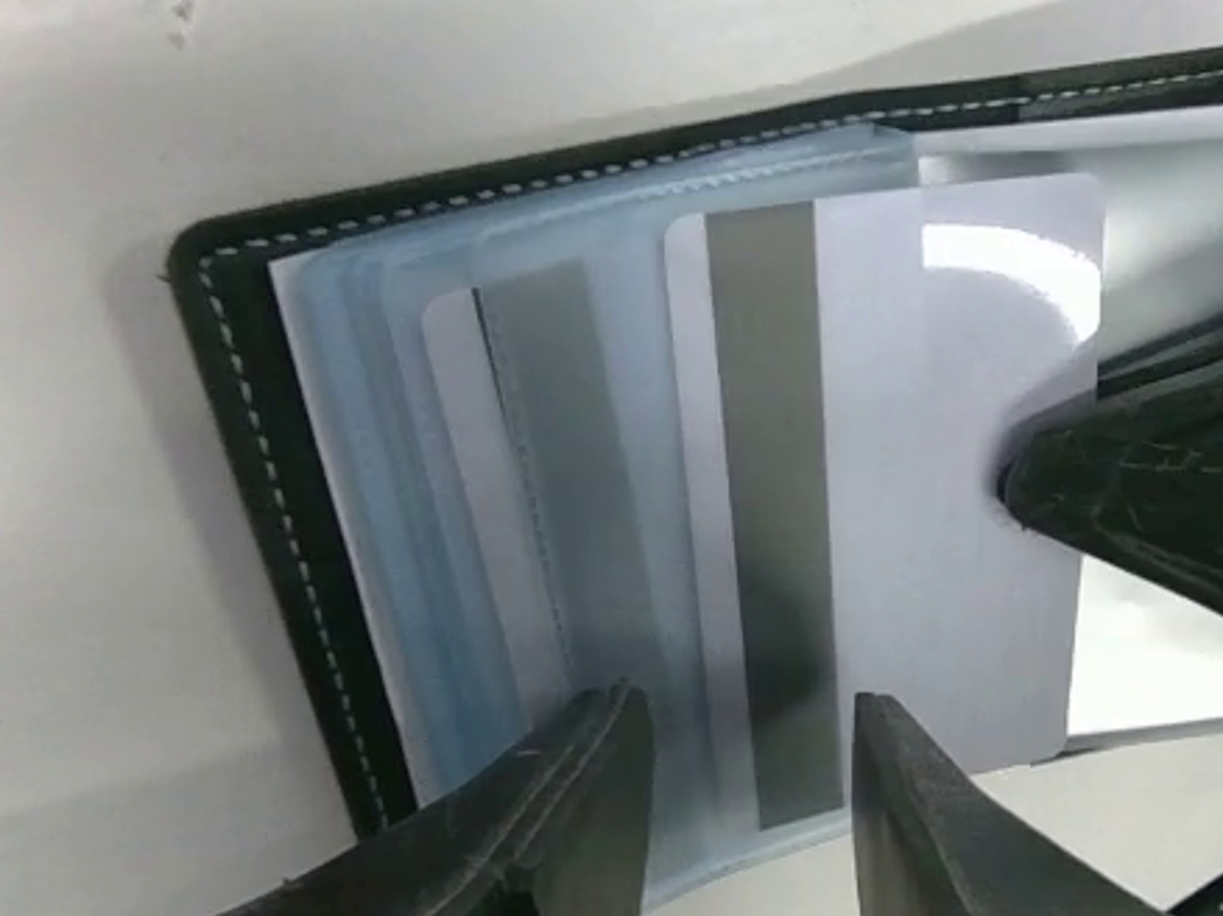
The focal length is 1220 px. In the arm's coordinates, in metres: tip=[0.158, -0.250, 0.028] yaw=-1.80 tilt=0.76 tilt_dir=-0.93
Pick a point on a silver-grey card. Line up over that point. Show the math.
Silver-grey card: pixel (920, 370)
Spot straight below the gripper: (696, 678)
Error right in the picture ≈ 0.028 m
Error up in the picture ≈ 0.039 m
Picture right, in the arm's axes = (cos(yaw), sin(yaw)) = (cos(-1.80), sin(-1.80)) = (-0.227, -0.974)
Picture up, in the arm's axes = (-sin(yaw), cos(yaw)) = (0.974, -0.227)
Move = error right × picture right + error up × picture up = 0.028 × (-0.227, -0.974) + 0.039 × (0.974, -0.227) = (0.032, -0.036) m
Target = tip + move = (0.158, -0.250) + (0.032, -0.036) = (0.190, -0.286) m
Distance to move = √(0.032² + (-0.036)²) = 0.048 m
Already lined up (within 0.02 m)? 0.048 ≥ 0.02, so no
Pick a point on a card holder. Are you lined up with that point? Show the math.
Card holder: pixel (235, 453)
Spot straight below the gripper: (696, 678)
Error right in the picture ≈ -0.051 m
Error up in the picture ≈ 0.035 m
Picture right, in the arm's axes = (cos(yaw), sin(yaw)) = (cos(-1.80), sin(-1.80)) = (-0.227, -0.974)
Picture up, in the arm's axes = (-sin(yaw), cos(yaw)) = (0.974, -0.227)
Move = error right × picture right + error up × picture up = -0.051 × (-0.227, -0.974) + 0.035 × (0.974, -0.227) = (0.046, 0.042) m
Target = tip + move = (0.158, -0.250) + (0.046, 0.042) = (0.204, -0.208) m
Distance to move = √(0.046² + 0.042²) = 0.062 m
Lined up (within 0.02 m)? 0.062 ≥ 0.02, so no
